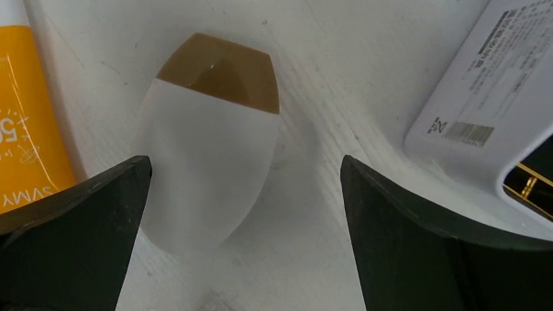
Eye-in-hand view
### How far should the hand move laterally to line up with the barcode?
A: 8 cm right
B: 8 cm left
A

